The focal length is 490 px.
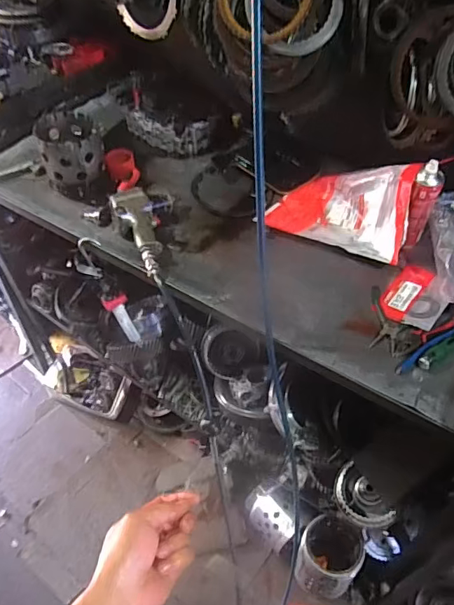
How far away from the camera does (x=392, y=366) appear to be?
833 millimetres

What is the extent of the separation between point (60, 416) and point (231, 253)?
38.00 inches

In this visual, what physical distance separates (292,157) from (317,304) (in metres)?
0.52

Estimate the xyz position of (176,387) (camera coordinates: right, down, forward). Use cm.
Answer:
(-13.8, 23.9, 136.3)

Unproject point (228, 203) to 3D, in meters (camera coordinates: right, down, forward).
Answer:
(0.006, -0.230, 1.190)

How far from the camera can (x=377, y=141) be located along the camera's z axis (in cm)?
121.9

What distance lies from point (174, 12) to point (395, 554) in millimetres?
1342

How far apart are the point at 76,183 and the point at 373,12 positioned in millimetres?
717

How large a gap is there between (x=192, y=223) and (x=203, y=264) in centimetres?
13.3

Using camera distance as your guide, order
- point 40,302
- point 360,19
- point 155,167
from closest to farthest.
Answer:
1. point 360,19
2. point 155,167
3. point 40,302

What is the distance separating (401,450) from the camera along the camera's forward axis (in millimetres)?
925

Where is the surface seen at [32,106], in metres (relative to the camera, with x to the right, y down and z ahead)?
(-0.533, -0.533, 1.448)

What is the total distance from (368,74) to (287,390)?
0.73 meters

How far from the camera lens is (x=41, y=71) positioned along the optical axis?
4.775 feet

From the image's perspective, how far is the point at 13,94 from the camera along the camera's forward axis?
140.3cm

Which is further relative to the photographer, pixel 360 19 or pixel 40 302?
pixel 40 302

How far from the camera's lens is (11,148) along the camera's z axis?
4.517 ft

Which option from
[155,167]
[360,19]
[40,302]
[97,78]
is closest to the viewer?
[360,19]

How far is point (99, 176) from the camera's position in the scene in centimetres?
123.7

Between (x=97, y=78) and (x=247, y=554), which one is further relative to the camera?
(x=97, y=78)

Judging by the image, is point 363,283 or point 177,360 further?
point 177,360

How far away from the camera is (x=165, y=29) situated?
4.236 feet

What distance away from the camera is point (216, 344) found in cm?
120.2
